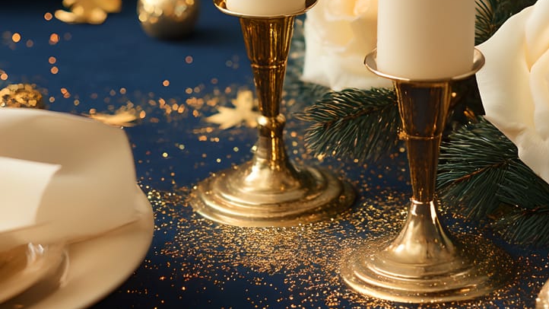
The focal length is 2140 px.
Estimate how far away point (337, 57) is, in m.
1.026
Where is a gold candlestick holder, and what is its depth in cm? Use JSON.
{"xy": [423, 225], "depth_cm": 92.0}
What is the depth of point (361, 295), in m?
0.902
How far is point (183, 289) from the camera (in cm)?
90.5
